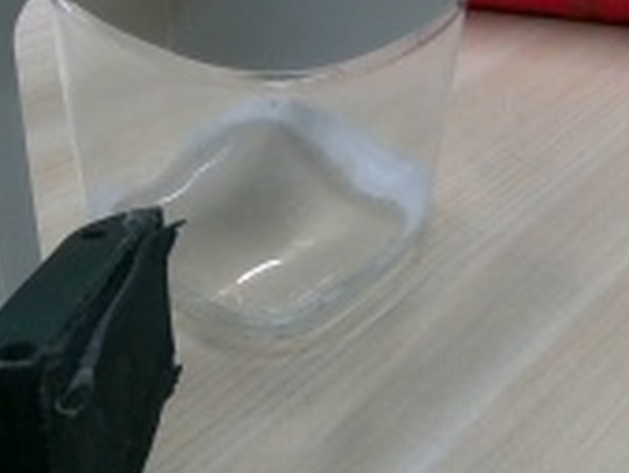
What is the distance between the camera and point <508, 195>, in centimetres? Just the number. 22.0
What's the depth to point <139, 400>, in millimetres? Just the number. 88
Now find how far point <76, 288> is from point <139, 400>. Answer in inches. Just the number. 0.6
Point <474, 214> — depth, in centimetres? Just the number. 21.3
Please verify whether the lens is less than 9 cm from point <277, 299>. No
